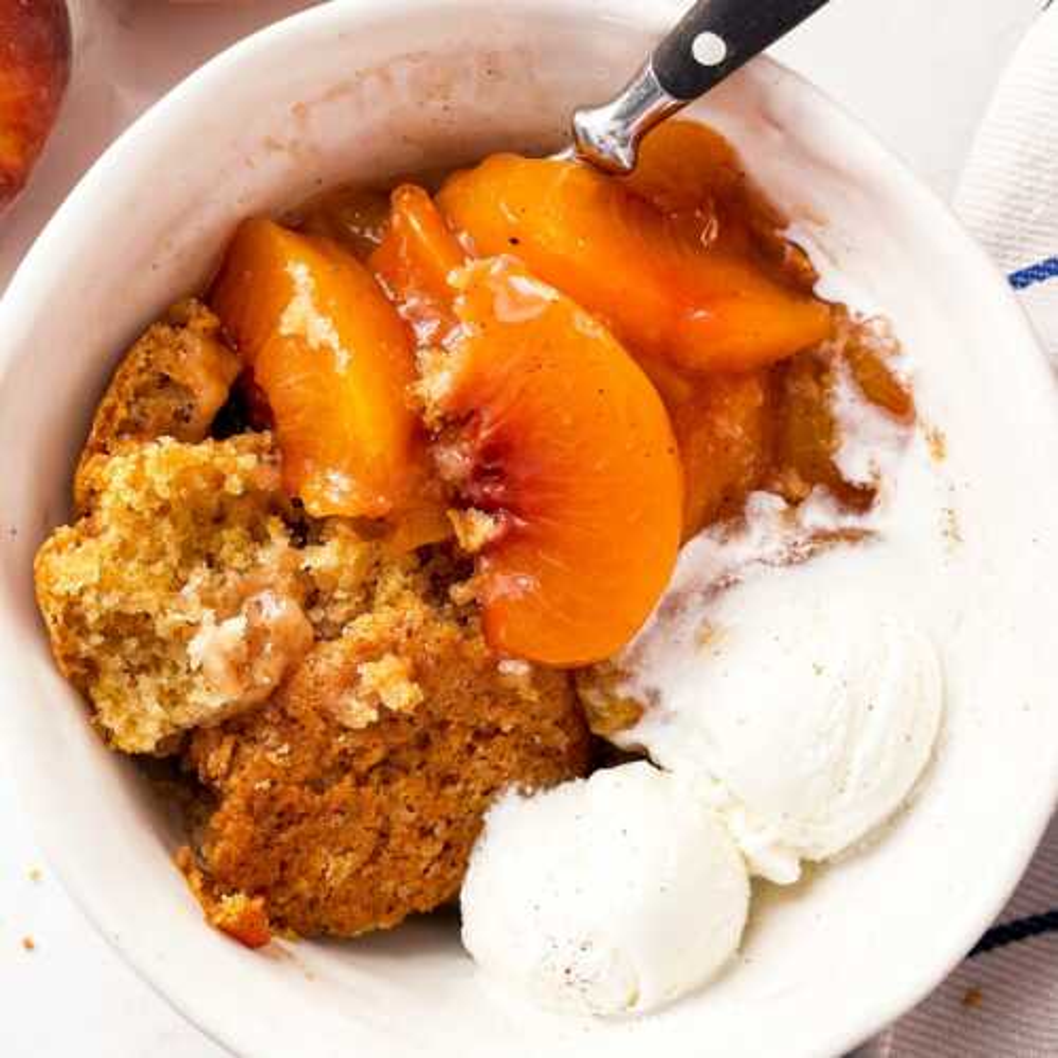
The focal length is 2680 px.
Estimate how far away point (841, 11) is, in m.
0.45
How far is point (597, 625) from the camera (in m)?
0.39
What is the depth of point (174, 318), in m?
0.40
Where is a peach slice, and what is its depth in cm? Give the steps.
Position in the image: (557, 470)
Edges: (506, 259), (599, 657)
Size in the image = √((599 - 506)² + (657 - 259)²) = 409 px
True size ≈ 5.9 cm
Distance from the camera = focal length × true size / size in the image = 2680 × 5.9 / 409 = 38.7 cm
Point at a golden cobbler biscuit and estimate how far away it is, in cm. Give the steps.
Position in the image: (377, 767)
Edges: (199, 889), (525, 665)
Size in the image = √((525 - 199)² + (889 - 665)²) = 396 px
True size ≈ 5.8 cm
Distance from the camera = focal length × true size / size in the image = 2680 × 5.8 / 396 = 39.3 cm
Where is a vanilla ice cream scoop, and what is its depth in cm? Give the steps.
Position in the image: (796, 709)
Edges: (728, 828), (877, 570)
Size in the image = √((877 - 728)² + (828 - 570)²) = 298 px
True size ≈ 4.5 cm
Distance from the camera = focal length × true size / size in the image = 2680 × 4.5 / 298 = 40.5 cm
